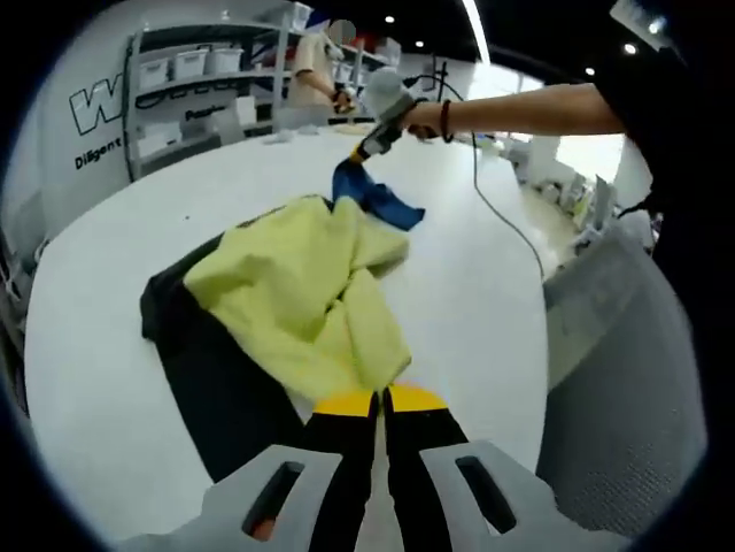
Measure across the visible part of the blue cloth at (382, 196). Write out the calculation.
Actual size ≈ 17.6 cm
Edges: (333, 176), (423, 214)
Size in the image = √((423 − 333)² + (214 − 176)²) = 98 px
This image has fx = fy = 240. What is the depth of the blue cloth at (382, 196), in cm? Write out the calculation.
Depth = focal length × actual size ÷ size in the image = 240 × 17.6 ÷ 98 = 43.1 cm
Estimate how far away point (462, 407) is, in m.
0.17
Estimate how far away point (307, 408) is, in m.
0.16
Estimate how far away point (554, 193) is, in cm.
374.7
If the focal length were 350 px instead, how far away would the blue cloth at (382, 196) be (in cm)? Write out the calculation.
Depth = focal length × actual size ÷ size in the image = 350 × 17.6 ÷ 98 = 62.9 cm
